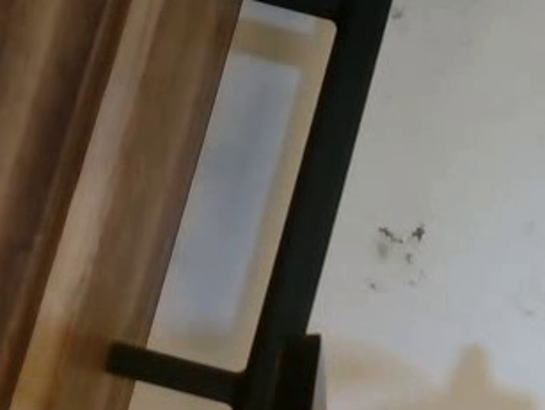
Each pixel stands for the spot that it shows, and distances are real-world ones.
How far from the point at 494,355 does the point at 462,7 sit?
0.132m

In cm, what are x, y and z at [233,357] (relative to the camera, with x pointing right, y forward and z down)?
(-1.4, 39.3, 5.5)

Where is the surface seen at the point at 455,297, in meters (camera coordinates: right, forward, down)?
(0.067, 0.389, 0.034)

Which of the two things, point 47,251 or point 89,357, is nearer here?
point 47,251

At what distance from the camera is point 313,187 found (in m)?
0.328

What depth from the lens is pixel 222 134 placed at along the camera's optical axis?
1.328 ft

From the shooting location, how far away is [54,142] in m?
0.270

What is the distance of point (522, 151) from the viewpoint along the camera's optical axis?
393 mm

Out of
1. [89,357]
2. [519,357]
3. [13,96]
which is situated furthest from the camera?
[519,357]

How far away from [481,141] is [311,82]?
68 mm

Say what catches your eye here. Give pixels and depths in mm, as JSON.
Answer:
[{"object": "handle", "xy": [325, 137], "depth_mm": 329}]

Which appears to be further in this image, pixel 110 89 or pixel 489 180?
pixel 489 180

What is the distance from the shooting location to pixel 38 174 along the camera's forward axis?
0.883 feet

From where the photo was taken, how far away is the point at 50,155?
27.0 centimetres

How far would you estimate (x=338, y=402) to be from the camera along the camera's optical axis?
388 millimetres

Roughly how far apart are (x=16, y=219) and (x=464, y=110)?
0.190 meters

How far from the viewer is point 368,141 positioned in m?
0.400

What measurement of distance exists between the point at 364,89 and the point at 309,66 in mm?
76
